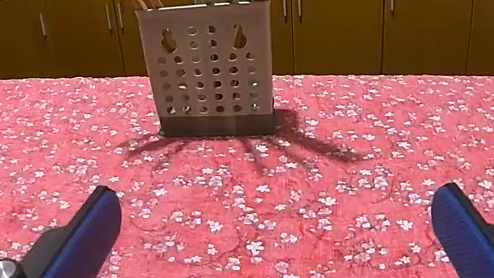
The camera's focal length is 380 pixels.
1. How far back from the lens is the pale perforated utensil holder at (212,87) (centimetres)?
The pale perforated utensil holder at (212,87) sits about 38.0 cm away.
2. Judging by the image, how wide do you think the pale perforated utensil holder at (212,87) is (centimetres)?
That'd be about 12.7 cm.
